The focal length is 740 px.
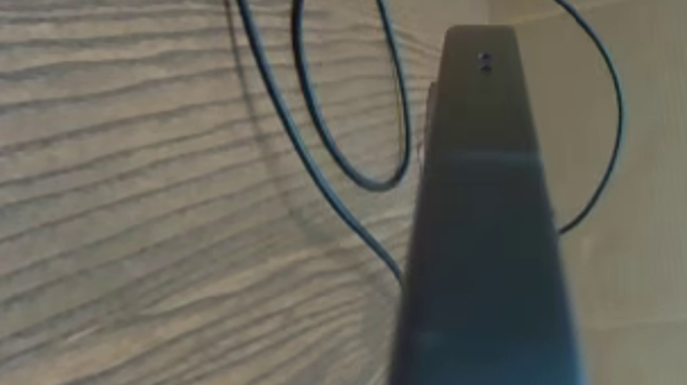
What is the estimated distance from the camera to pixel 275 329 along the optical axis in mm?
318

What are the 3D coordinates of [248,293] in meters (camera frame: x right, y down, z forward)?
(-0.038, 0.041, 0.303)

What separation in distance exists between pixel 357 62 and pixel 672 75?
20.16 inches

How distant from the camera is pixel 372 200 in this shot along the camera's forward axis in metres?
0.445

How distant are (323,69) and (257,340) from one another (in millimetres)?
171

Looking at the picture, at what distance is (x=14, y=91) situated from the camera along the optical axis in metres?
0.219

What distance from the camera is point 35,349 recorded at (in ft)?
0.673

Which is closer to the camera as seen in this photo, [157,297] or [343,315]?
[157,297]

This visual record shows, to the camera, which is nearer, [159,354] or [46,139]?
[46,139]

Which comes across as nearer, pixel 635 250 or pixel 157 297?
pixel 157 297

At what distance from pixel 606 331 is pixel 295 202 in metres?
0.640

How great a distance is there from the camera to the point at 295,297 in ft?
1.106

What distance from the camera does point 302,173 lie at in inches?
14.43

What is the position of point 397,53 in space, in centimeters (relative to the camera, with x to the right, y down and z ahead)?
(4.0, -9.7, 53.3)

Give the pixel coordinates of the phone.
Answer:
(486,358)

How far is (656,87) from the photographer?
825 mm

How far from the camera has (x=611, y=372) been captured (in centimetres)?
86.8

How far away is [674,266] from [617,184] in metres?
0.118
